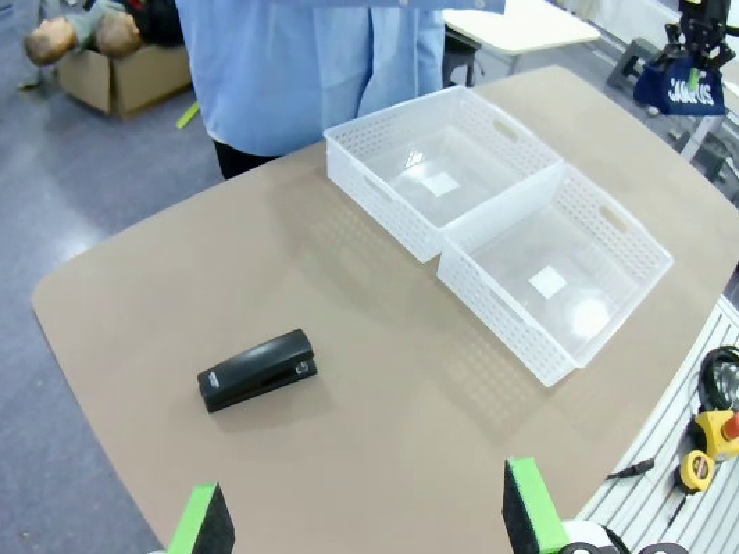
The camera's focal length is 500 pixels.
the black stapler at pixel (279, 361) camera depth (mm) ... 479
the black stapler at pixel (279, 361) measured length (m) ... 0.115
